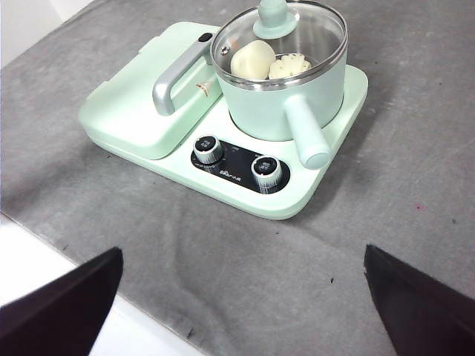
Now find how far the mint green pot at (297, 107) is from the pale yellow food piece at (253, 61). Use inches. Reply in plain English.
About 4.0 in.
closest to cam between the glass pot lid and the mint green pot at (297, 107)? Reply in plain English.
Pretty sure it's the mint green pot.
